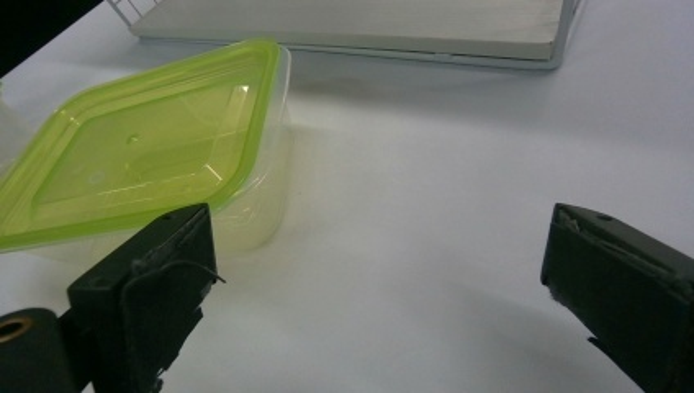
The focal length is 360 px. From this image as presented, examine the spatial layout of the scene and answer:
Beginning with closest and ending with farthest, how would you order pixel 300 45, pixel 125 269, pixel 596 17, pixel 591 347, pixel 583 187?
pixel 125 269
pixel 591 347
pixel 583 187
pixel 596 17
pixel 300 45

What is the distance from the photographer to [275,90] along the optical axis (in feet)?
0.52

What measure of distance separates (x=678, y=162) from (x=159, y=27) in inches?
15.46

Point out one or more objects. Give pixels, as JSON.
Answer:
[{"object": "rectangular container", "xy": [154, 148]}]

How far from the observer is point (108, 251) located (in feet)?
0.67

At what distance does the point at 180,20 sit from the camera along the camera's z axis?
12.94 inches

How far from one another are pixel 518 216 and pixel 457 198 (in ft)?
0.08

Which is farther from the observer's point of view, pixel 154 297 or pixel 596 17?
pixel 596 17

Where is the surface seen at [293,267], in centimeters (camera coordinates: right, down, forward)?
(-2.4, 3.2, 16.1)

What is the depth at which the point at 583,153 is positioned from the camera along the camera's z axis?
0.15m

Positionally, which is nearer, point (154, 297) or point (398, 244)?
point (154, 297)

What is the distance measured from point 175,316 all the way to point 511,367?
4.07 inches

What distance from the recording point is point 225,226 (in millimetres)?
187

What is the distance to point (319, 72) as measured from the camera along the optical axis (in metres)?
0.24

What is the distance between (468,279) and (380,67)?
0.14 meters

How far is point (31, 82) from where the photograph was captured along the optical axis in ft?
1.29

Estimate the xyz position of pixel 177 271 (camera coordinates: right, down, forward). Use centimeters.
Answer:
(-3.4, 1.5, 7.2)

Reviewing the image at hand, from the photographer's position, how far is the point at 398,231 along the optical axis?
155 millimetres
